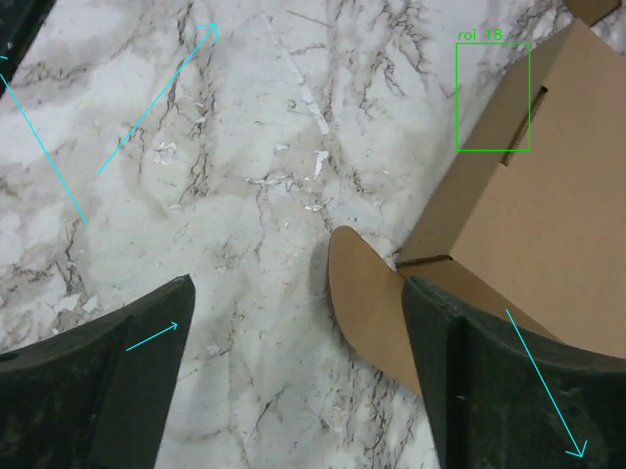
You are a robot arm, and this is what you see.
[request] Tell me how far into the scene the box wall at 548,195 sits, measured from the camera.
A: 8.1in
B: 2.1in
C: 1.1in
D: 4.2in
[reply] A
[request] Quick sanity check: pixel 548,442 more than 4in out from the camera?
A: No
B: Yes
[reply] A
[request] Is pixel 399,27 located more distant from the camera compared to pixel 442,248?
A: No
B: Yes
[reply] B
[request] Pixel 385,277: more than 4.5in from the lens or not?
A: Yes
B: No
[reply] A
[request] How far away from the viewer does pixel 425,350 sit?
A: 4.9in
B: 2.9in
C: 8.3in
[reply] A
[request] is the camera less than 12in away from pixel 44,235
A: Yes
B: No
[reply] A
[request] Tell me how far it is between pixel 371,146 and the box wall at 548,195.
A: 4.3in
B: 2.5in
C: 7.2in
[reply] A
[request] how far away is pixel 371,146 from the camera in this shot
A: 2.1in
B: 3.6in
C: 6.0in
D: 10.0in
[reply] D
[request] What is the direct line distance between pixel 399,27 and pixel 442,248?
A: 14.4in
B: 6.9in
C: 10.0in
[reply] B
